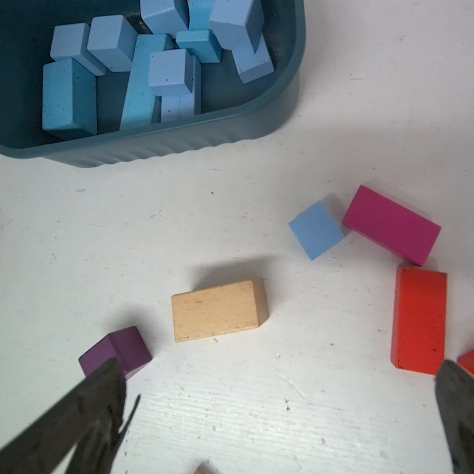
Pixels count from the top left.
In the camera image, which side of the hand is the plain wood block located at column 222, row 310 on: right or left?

left

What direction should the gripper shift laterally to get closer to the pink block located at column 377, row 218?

right

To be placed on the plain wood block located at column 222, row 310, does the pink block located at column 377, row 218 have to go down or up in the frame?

down

